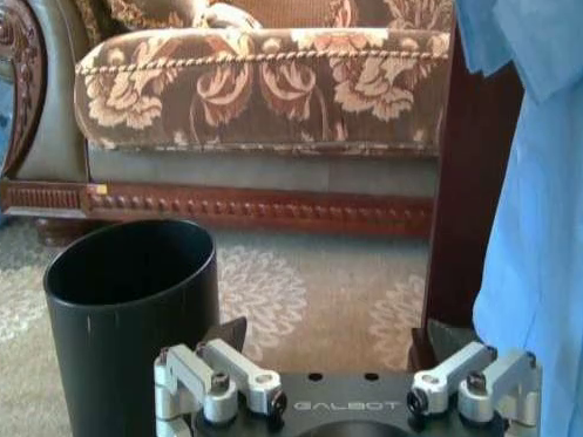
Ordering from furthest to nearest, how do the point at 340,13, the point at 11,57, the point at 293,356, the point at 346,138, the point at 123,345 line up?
the point at 340,13 → the point at 11,57 → the point at 346,138 → the point at 293,356 → the point at 123,345

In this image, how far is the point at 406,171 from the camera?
0.978m

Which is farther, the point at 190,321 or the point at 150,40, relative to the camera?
the point at 150,40

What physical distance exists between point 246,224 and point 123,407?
1.964 feet

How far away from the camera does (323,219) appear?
40.52 inches

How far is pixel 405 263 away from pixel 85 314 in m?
0.833

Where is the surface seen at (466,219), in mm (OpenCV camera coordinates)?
(293, 1, 621)

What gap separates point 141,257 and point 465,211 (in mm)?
543

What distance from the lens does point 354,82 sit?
34.27 inches

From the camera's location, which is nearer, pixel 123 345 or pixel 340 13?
pixel 123 345

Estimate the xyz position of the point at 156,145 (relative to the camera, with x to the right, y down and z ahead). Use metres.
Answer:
(-0.331, -0.136, 0.959)

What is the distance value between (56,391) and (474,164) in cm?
79.9

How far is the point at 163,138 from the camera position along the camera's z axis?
3.109ft

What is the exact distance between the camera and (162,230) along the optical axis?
649 millimetres

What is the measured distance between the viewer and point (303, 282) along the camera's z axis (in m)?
1.012

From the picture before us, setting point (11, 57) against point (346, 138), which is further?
point (11, 57)

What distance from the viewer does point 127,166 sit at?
106.5cm

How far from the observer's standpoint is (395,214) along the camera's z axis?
3.310 feet

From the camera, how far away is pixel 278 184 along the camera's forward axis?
40.77 inches

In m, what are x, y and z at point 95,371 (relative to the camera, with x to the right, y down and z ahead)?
(-0.237, 0.140, 0.480)

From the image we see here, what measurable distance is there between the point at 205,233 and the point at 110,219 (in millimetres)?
607

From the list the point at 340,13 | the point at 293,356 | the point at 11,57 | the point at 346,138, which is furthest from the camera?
the point at 340,13

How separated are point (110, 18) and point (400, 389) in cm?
116.7
